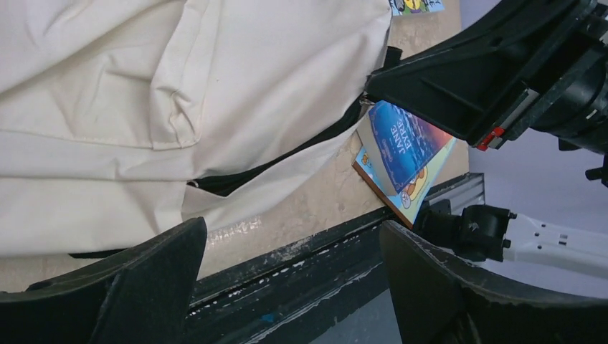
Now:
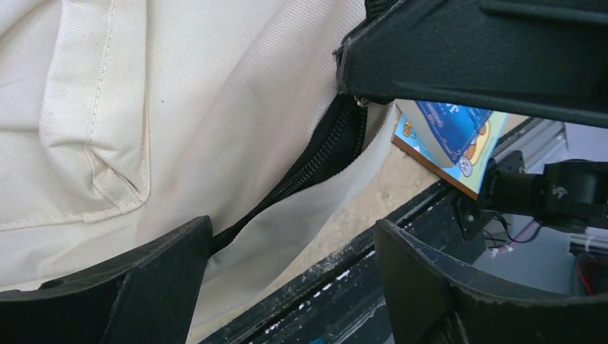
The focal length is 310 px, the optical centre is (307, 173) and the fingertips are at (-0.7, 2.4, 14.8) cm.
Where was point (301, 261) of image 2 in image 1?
[268, 241]
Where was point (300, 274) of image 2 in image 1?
[264, 255]
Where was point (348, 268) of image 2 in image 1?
[303, 259]
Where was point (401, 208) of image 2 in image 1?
[352, 221]
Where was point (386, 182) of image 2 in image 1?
[343, 196]
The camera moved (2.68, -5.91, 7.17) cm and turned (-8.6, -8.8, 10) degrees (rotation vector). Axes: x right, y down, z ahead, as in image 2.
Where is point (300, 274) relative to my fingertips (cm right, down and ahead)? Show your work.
Match in image 1: (264, 255)
Lens distortion: small
Without the rotation = (264, 255) rotated by (8.6, 8.8, -10) degrees = (323, 208)
Parallax in y = 208 - 274 = -66 px
Pixels from centre = 208 - 173 = 35 px
Depth = (focal length · move down - pixels from centre · move ahead) / parallax = (310 · (-5.91) - 35 · 7.17) / (-66) = (-1832.1 - 250.95) / (-66) = -2083.05 / (-66) = 31.6 cm
Right of the camera = (x - centre x) · depth / focal length = (300 - 307) · 31.6 / 310 = -0.7 cm
Down from the camera = (y - centre y) · depth / focal length = (274 - 173) · 31.6 / 310 = 10.3 cm
From the fingertips = (right, down, depth) - fingertips = (-0.7, 10.3, 31.6) - (-0.7, 2.4, 14.8) = (0.0, 7.9, 16.8) cm
Between the fingers? no
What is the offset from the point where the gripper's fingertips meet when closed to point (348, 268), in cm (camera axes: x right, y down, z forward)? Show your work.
Match in image 1: (303, 259)
Lens distortion: small
Without the rotation = (303, 259) rotated by (8.6, 8.8, -10) degrees = (361, 207)
Parallax in y = 207 - 268 = -61 px
Pixels from centre = 207 - 173 = 34 px
Depth = (focal length · move down - pixels from centre · move ahead) / parallax = (310 · (-5.91) - 34 · 7.17) / (-61) = (-1832.1 - 243.78) / (-61) = -2075.88 / (-61) = 34.0 cm
Right of the camera = (x - centre x) · depth / focal length = (348 - 307) · 34.0 / 310 = 4.5 cm
Down from the camera = (y - centre y) · depth / focal length = (268 - 173) · 34.0 / 310 = 10.4 cm
From the fingertips = (right, down, depth) - fingertips = (4.5, 10.4, 34.0) - (-0.7, 2.4, 14.8) = (5.2, 8.0, 19.2) cm
Between the fingers? no
